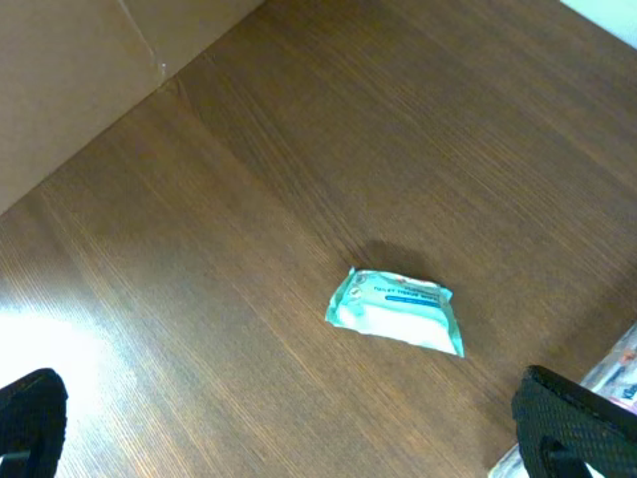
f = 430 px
### Depth to pixel x=271, y=250, please. In centimetres, please. Tell me briefly.
46.5cm, roughly.

### Depth to pixel x=48, y=197, please. In centimetres, please. Tell me briefly.
50.4cm, roughly.

### Depth to pixel x=585, y=323, please. In centimetres, please. Tell me briefly.
42.1cm, roughly.

### Depth to pixel x=434, y=456, please. In centimetres, please. Tell me briefly.
39.7cm, roughly.

### Depth to pixel x=555, y=159, please. In centimetres, please. Tell me briefly.
47.3cm, roughly.

### Depth to pixel x=216, y=315, please. In centimetres, please. Tell me briefly.
44.9cm, roughly.

### distance camera pixel x=471, y=113
In centimetres, please. Tell me briefly.
49.6cm or so.

### how far apart pixel x=585, y=323 and pixel x=216, y=315
In centimetres, please. Tell me briefly.
They're about 36.7cm apart.

